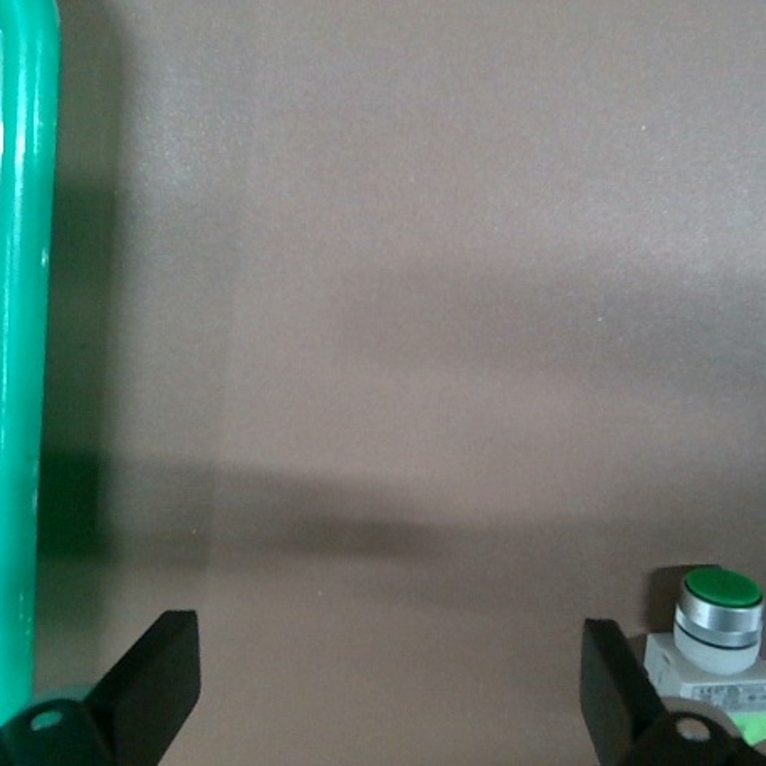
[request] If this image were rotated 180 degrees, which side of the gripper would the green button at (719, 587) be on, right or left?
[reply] left
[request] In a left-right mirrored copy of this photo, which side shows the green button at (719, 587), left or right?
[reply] left
